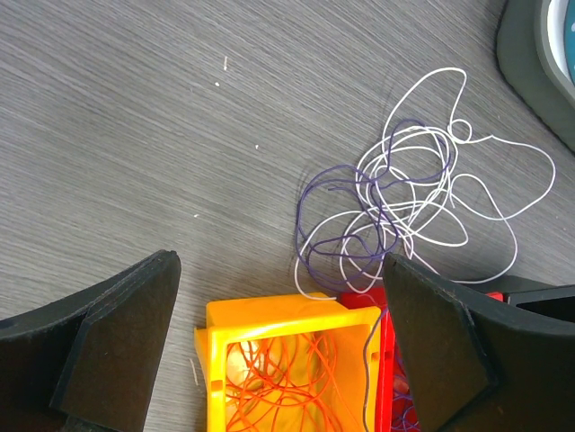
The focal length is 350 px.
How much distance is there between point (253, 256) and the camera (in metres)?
0.290

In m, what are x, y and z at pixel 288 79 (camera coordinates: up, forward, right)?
(0.113, 0.289, 0.000)

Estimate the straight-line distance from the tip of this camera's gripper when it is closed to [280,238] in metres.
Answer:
0.148

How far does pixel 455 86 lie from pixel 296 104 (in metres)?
0.175

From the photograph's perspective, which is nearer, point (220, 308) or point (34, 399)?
point (34, 399)

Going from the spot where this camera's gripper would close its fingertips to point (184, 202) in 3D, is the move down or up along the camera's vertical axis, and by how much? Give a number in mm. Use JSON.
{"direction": "up", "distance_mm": 30}

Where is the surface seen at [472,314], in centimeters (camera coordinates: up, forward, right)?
(-2.3, 8.3, 4.4)

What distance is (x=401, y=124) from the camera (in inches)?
13.03

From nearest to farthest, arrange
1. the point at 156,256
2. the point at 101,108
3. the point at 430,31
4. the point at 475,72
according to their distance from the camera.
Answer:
the point at 156,256 < the point at 101,108 < the point at 430,31 < the point at 475,72

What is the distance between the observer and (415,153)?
0.339 meters

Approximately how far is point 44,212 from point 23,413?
0.688ft

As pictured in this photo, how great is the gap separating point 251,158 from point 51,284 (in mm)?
168

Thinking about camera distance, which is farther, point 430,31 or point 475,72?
point 475,72

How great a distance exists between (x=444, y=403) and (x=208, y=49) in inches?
10.47

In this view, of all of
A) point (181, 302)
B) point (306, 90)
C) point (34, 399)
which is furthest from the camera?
point (306, 90)

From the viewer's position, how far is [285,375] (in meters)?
0.303

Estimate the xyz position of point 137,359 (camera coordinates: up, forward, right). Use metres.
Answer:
(-0.044, 0.109, -0.047)

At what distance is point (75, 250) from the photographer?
0.799 feet

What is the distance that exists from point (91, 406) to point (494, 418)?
0.091m

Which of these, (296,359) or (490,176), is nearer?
(296,359)

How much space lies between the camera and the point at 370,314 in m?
0.242

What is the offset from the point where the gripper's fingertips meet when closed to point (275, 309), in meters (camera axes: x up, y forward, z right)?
(-0.048, 0.107, -0.006)

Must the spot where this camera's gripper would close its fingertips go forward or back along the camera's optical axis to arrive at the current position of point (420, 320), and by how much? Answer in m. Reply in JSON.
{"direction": "back", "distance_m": 0.039}

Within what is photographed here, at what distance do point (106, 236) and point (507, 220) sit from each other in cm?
40.0

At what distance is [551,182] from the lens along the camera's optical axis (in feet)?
1.351

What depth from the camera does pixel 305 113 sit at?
0.296 m

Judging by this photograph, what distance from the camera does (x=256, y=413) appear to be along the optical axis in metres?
0.297
